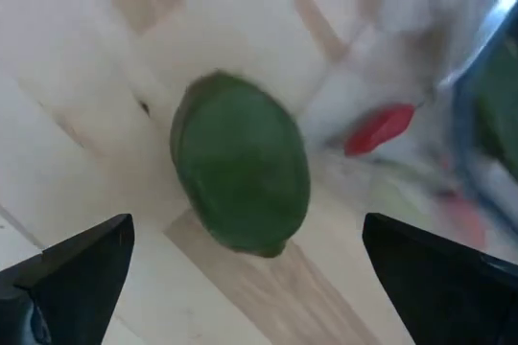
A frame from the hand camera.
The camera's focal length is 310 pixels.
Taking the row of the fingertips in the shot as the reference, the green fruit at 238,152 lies above it.
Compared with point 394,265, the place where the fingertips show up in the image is higher.
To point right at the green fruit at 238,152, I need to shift 0.004 m left and 0.025 m up.
